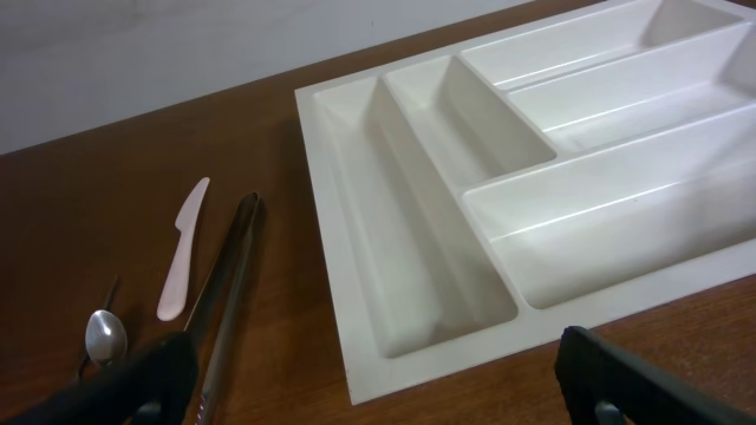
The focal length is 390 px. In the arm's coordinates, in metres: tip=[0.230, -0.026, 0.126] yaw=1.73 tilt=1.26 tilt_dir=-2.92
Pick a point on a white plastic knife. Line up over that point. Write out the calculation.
White plastic knife: pixel (171, 302)
Going straight down, the gripper lands: below the picture
Offset right in the picture ≈ -0.184 m
Offset up in the picture ≈ 0.117 m
Picture right, in the arm's axes = (cos(yaw), sin(yaw)) = (cos(1.73), sin(1.73)) = (-0.159, 0.987)
Picture up, in the arm's axes = (-sin(yaw), cos(yaw)) = (-0.987, -0.159)
Move = offset right × picture right + offset up × picture up = -0.184 × (-0.159, 0.987) + 0.117 × (-0.987, -0.159) = (-0.086, -0.200) m
Goal = tip + move = (0.230, -0.026) + (-0.086, -0.200) = (0.144, -0.226) m
Distance to move = √((-0.086)² + (-0.200)²) = 0.218 m
Lined up already (within 0.02 m)? 0.218 ≥ 0.02, so no
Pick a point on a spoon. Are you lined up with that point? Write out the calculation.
Spoon: pixel (106, 341)
Going straight down, the gripper lands: below the picture
Offset right in the picture ≈ -0.210 m
Offset up in the picture ≈ 0.079 m
Picture right, in the arm's axes = (cos(yaw), sin(yaw)) = (cos(1.73), sin(1.73)) = (-0.159, 0.987)
Picture up, in the arm's axes = (-sin(yaw), cos(yaw)) = (-0.987, -0.159)
Move = offset right × picture right + offset up × picture up = -0.210 × (-0.159, 0.987) + 0.079 × (-0.987, -0.159) = (-0.045, -0.220) m
Goal = tip + move = (0.230, -0.026) + (-0.045, -0.220) = (0.185, -0.246) m
Distance to move = √((-0.045)² + (-0.220)²) = 0.225 m
Lined up (within 0.02 m)? 0.225 ≥ 0.02, so no
